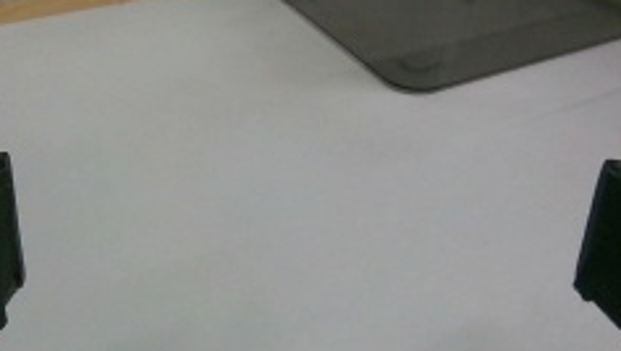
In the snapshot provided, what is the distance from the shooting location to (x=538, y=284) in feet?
0.712

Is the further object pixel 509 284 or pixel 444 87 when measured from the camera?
pixel 444 87

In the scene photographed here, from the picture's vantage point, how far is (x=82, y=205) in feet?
0.769

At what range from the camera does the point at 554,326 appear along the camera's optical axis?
0.204 m

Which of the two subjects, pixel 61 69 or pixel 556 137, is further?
pixel 61 69

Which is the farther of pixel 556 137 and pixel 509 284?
pixel 556 137

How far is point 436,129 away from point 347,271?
0.341 feet

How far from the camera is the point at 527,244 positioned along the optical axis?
232 mm

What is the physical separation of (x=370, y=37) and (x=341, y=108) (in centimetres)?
5.0

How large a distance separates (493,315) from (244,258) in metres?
0.090

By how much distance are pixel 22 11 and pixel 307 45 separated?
9.29 inches

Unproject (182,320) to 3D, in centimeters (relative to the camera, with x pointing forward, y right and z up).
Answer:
(19.5, -4.5, -5.0)

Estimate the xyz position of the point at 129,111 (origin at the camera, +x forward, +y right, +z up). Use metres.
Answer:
(0.289, -0.095, 0.034)

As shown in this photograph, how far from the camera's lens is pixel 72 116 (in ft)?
0.926

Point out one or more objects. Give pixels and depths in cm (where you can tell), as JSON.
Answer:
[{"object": "white table", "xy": [216, 223], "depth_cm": 23.0}, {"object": "clear bin", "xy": [425, 27]}]

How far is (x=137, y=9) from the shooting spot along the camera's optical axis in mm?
382

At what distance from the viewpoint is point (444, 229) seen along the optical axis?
236 mm

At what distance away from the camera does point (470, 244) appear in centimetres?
23.0
